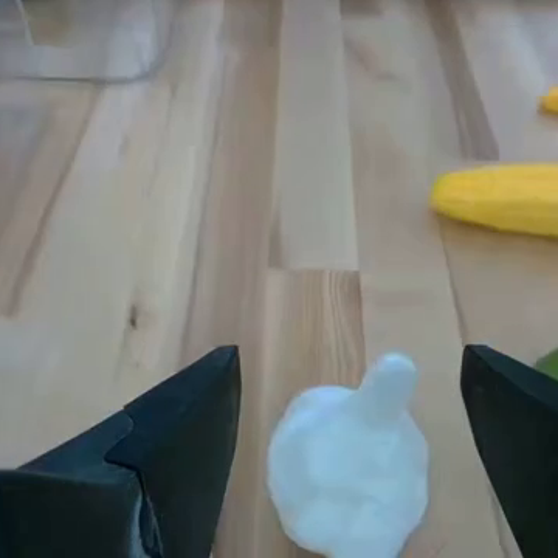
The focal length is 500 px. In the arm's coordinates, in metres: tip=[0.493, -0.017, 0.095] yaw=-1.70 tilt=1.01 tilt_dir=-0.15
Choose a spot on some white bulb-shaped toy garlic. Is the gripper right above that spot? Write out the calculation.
White bulb-shaped toy garlic: at (351, 462)
Spot straight below the gripper: (332, 458)
Offset right in the picture ≈ 0.005 m
Offset up in the picture ≈ -0.002 m
Picture right, in the arm's axes = (cos(yaw), sin(yaw)) = (cos(-1.70), sin(-1.70)) = (-0.129, -0.992)
Picture up, in the arm's axes = (-sin(yaw), cos(yaw)) = (0.992, -0.129)
Move = offset right * picture right + offset up * picture up = 0.005 * (-0.129, -0.992) + (-0.002) * (0.992, -0.129) = (-0.003, -0.005) m
New position = tip + move = (0.493, -0.017) + (-0.003, -0.005) = (0.490, -0.022) m
Distance to move = sqrt((-0.003)^2 + (-0.005)^2) = 0.006 m
Lined up (within 0.02 m)? 0.006 < 0.02, so yes
